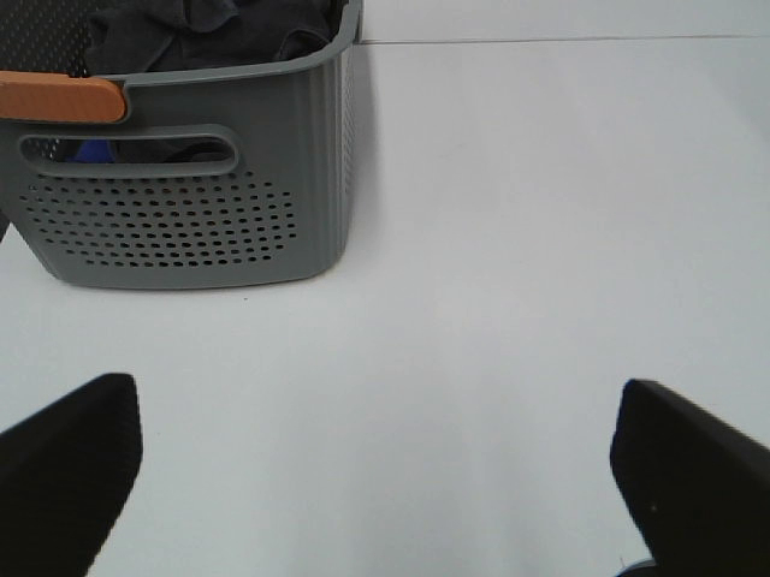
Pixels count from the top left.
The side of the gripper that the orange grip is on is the left.
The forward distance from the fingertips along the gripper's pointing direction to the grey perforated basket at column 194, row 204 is 10.6 in.
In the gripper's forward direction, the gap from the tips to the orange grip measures 8.5 in.
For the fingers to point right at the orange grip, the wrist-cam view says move up.
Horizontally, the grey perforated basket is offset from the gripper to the left.
